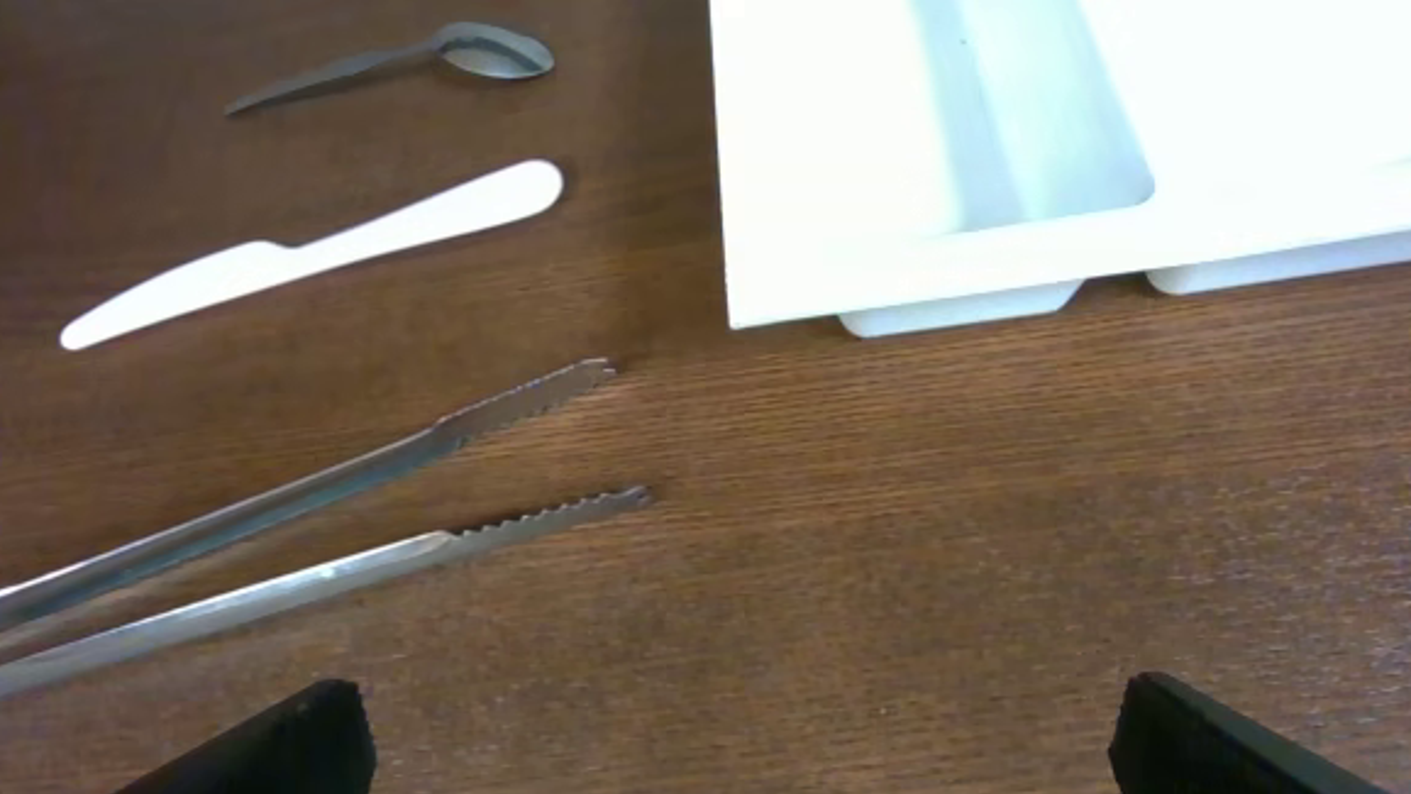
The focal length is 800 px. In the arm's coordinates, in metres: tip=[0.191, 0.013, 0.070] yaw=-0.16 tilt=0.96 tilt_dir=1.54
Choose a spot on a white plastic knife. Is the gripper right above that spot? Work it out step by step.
White plastic knife: at (513, 194)
Going straight down, the gripper lands at: (806, 780)
Gap right in the image ≈ -0.090 m
Gap up in the image ≈ 0.174 m
Image right, in the arm's axes = (cos(yaw), sin(yaw)) = (cos(-0.16), sin(-0.16)) = (0.987, -0.159)
Image up, in the arm's axes = (-sin(yaw), cos(yaw)) = (0.159, 0.987)
Move = gap right · image right + gap up · image up = -0.090 · (0.987, -0.159) + 0.174 · (0.159, 0.987) = (-0.061, 0.186) m
New position = tip + move = (0.191, 0.013) + (-0.061, 0.186) = (0.130, 0.199) m
Length of the move = √((-0.061)² + 0.186²) = 0.196 m
Lined up (within 0.02 m)? 0.196 ≥ 0.02, so no
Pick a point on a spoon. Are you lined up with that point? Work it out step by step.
Spoon: at (496, 54)
Going straight down, the gripper lands at: (806, 780)
Gap right in the image ≈ -0.107 m
Gap up in the image ≈ 0.244 m
Image right, in the arm's axes = (cos(yaw), sin(yaw)) = (cos(-0.16), sin(-0.16)) = (0.987, -0.159)
Image up, in the arm's axes = (-sin(yaw), cos(yaw)) = (0.159, 0.987)
Move = gap right · image right + gap up · image up = -0.107 · (0.987, -0.159) + 0.244 · (0.159, 0.987) = (-0.067, 0.258) m
New position = tip + move = (0.191, 0.013) + (-0.067, 0.258) = (0.124, 0.271) m
Length of the move = √((-0.067)² + 0.258²) = 0.267 m
Lined up (within 0.02 m)? 0.267 ≥ 0.02, so no
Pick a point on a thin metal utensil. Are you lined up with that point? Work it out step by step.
Thin metal utensil: at (433, 548)
Going straight down, the gripper lands at: (806, 780)
Gap right in the image ≈ -0.094 m
Gap up in the image ≈ 0.055 m
Image right, in the arm's axes = (cos(yaw), sin(yaw)) = (cos(-0.16), sin(-0.16)) = (0.987, -0.159)
Image up, in the arm's axes = (-sin(yaw), cos(yaw)) = (0.159, 0.987)
Move = gap right · image right + gap up · image up = -0.094 · (0.987, -0.159) + 0.055 · (0.159, 0.987) = (-0.084, 0.069) m
New position = tip + move = (0.191, 0.013) + (-0.084, 0.069) = (0.107, 0.082) m
Length of the move = √((-0.084)² + 0.069²) = 0.109 m
Lined up (within 0.02 m)? 0.109 ≥ 0.02, so no
